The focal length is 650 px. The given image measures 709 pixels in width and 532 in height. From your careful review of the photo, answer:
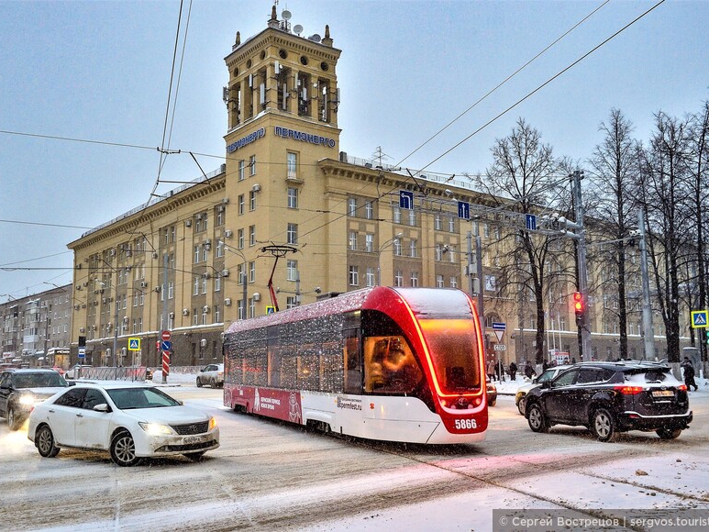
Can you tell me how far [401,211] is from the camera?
56.1 m

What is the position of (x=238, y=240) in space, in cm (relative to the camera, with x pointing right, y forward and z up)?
(-951, 5286, 206)

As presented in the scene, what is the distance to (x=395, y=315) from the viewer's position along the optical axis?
1256 centimetres

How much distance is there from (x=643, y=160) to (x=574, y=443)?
2749 cm

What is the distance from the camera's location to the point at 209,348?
178ft

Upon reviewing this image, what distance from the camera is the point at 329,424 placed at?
548 inches

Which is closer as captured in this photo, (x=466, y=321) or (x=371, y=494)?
(x=371, y=494)

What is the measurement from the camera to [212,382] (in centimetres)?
3987

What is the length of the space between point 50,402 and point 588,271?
3912cm

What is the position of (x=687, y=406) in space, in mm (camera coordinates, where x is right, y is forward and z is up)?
(6961, 13730, -2945)

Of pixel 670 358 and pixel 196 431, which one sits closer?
pixel 196 431

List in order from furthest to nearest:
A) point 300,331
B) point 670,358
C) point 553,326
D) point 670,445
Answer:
1. point 553,326
2. point 670,358
3. point 300,331
4. point 670,445

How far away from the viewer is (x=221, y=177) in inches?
2195

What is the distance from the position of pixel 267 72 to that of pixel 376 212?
1433cm

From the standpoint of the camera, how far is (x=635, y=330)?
78409 millimetres

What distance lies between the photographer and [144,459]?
11353 millimetres

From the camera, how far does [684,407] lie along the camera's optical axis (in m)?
13.7

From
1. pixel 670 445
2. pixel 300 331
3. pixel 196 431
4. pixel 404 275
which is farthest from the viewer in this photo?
pixel 404 275

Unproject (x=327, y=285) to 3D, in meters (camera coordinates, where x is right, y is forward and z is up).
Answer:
(-2.11, 51.31, -1.56)

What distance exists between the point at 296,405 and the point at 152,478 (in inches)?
240

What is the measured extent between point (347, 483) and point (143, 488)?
2817mm

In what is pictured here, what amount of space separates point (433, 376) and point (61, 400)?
6962 mm

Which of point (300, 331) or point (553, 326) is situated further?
point (553, 326)
